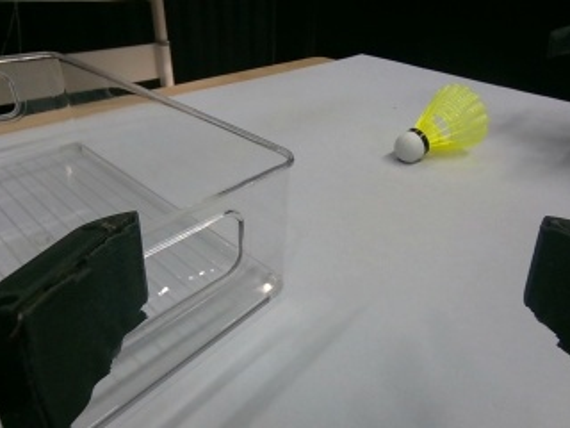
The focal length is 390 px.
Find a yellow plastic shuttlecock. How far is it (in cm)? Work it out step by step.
Location: (449, 129)
Edges: (432, 100), (445, 150)
Span in the image = √((445 − 432)² + (150 − 100)²) = 52 px
Actual span ≈ 4.8 cm
Distance from the camera = focal length × actual span / span in the image = 390 × 4.8 / 52 = 36.0 cm
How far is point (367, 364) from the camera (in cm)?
17.8
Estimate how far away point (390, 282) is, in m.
0.223
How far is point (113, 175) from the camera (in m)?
0.300
